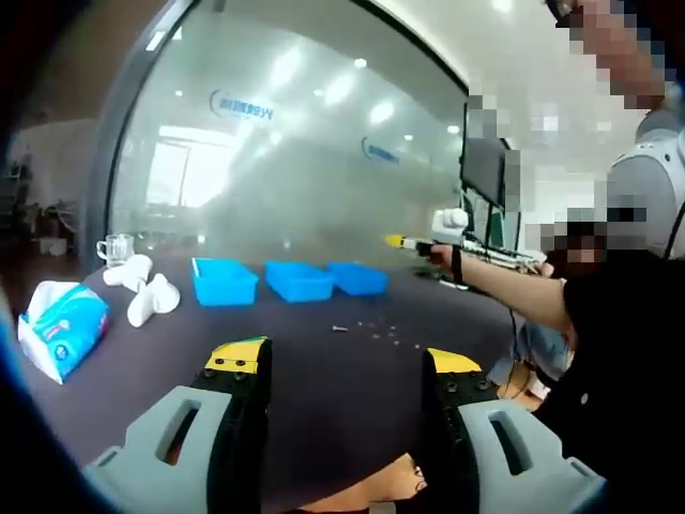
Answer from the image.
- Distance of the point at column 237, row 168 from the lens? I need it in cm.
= 63.6
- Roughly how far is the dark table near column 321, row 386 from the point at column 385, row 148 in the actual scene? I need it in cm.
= 102.2
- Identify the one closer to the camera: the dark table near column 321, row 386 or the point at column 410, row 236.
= dark table near column 321, row 386
